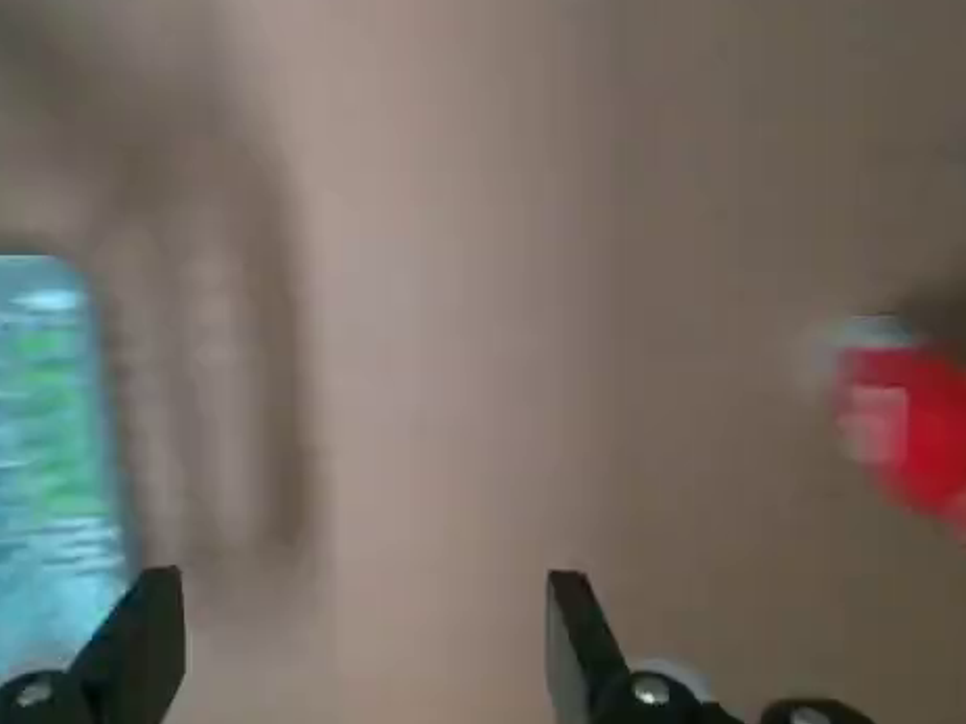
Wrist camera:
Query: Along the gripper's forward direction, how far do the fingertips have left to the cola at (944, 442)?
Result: 4.4in
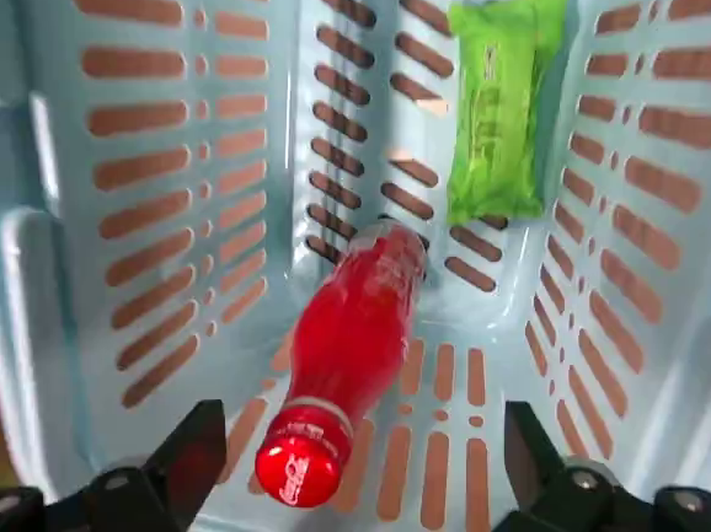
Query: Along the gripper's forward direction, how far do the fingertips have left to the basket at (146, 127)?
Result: 1.5in
